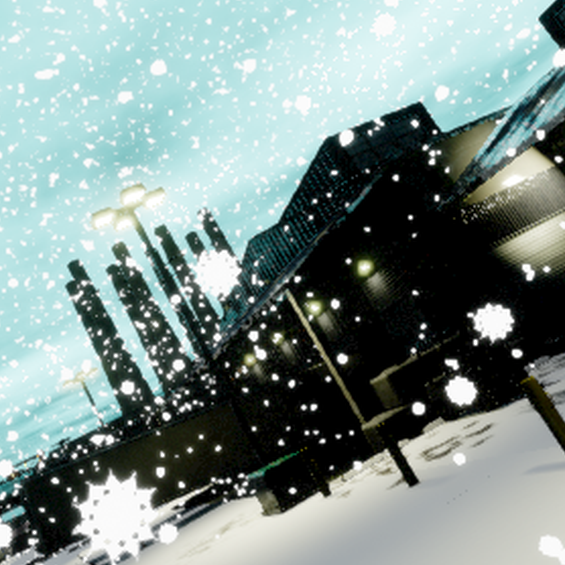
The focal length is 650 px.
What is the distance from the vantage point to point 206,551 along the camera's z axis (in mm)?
16219

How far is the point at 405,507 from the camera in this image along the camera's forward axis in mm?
11033

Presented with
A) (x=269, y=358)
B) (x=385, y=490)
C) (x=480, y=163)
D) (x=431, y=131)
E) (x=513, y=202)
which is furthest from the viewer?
(x=269, y=358)

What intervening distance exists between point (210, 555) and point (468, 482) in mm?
7401

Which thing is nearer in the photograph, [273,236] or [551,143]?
[551,143]

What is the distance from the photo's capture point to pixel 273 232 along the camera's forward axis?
3206 cm

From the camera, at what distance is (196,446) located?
1011 inches

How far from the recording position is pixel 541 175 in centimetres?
2560

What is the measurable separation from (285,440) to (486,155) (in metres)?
13.1

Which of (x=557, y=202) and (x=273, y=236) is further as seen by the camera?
(x=273, y=236)

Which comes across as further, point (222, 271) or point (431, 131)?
point (431, 131)

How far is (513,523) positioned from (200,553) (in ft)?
34.6

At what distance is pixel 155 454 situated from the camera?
984 inches

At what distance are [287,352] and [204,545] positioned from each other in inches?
744

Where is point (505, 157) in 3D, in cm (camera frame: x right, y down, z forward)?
(590, -346, 1977)

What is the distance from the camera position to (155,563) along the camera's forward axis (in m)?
18.5

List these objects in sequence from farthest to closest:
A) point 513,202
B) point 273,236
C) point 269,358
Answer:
point 269,358, point 273,236, point 513,202

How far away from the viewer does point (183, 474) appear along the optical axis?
82.4 ft

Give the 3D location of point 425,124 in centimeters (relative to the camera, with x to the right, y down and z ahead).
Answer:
(556, -652, 2886)

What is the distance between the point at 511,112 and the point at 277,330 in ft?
52.4

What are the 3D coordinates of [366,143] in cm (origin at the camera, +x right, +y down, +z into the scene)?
(307, -562, 2765)

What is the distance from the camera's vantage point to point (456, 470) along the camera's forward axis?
11877mm

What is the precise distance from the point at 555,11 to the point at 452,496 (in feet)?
74.8
